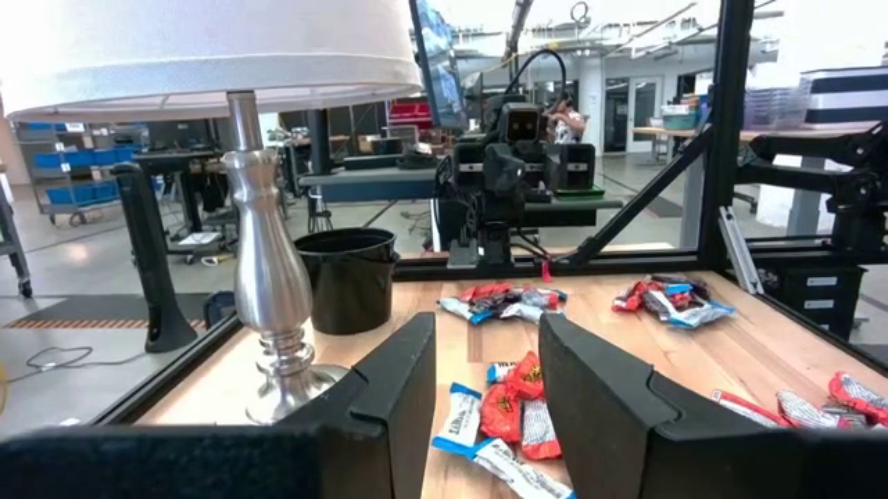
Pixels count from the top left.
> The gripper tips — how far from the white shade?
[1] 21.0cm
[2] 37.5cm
[1]
